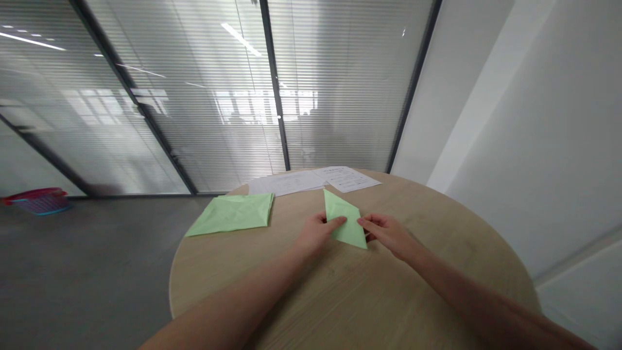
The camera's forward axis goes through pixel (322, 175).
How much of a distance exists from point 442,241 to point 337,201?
0.293 meters

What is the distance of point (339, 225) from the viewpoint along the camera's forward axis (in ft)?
1.087

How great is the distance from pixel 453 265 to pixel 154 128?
2.136 m

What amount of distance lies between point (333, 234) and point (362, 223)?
0.238ft

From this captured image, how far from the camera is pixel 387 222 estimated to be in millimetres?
316

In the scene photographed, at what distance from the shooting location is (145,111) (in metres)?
1.254

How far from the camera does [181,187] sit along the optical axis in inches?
70.15

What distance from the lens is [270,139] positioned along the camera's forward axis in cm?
394.4

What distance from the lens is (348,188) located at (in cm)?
65.1

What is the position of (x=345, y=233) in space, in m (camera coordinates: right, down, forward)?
(0.050, 0.166, 0.337)

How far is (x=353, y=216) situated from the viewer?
345 mm

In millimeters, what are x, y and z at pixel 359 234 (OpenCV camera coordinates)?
(78, 166, 329)

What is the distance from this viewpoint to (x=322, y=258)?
336mm

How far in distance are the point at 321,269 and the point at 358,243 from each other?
10.2cm

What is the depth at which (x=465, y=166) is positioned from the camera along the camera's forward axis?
41.98 inches

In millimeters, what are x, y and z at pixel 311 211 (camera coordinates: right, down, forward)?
(-36, 162, 526)
